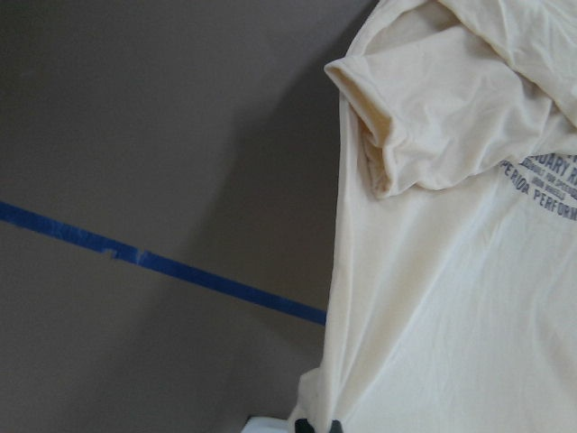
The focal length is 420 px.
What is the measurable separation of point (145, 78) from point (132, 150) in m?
0.042

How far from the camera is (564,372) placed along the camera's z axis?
317 mm

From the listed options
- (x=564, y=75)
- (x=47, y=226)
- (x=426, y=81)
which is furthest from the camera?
(x=564, y=75)

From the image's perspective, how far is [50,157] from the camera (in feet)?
0.760

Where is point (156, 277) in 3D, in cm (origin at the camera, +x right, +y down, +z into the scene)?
(-8.0, 3.5, 25.3)

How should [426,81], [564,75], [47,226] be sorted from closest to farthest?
[47,226], [426,81], [564,75]

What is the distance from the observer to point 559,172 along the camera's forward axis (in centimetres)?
31.8

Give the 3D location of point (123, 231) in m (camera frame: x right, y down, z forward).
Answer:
(-0.097, 0.007, 0.246)

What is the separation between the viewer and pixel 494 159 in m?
0.280

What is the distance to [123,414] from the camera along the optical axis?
26.0 cm

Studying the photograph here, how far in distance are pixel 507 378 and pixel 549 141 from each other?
0.176 metres

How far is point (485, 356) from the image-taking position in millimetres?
294

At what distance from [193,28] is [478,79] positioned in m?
0.187

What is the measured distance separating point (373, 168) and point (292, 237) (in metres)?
0.074

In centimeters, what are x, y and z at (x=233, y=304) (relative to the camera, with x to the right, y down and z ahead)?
(-3.6, 5.5, 26.8)

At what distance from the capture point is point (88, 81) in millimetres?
232

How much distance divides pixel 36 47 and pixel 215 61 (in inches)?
3.71

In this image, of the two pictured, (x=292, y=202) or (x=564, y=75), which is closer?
(x=292, y=202)

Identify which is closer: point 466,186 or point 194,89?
point 194,89

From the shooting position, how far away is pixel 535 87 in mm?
300

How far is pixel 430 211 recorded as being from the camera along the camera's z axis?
0.260m

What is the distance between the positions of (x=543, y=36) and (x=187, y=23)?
0.814 ft
